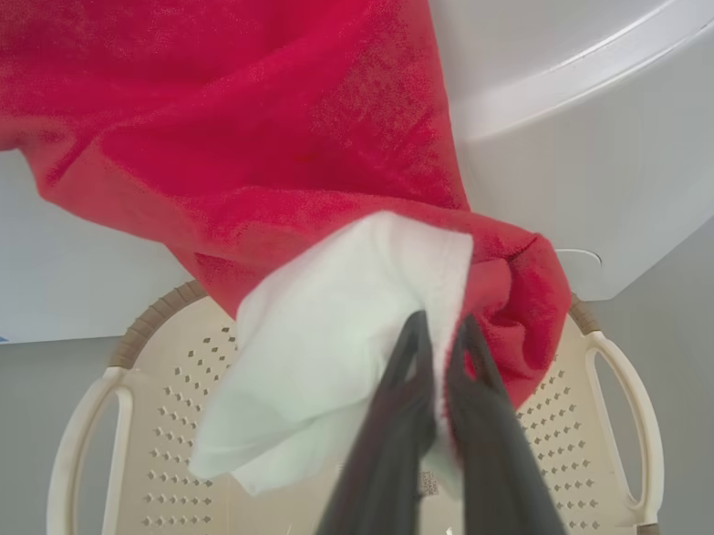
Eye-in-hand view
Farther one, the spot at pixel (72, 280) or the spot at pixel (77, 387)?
The spot at pixel (77, 387)
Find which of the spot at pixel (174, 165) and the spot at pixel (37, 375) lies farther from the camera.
The spot at pixel (37, 375)
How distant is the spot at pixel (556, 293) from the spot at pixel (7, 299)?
Approximately 35.7 cm
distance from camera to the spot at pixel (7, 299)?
Approximately 33.3 cm
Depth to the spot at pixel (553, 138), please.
Approximately 21.6 cm
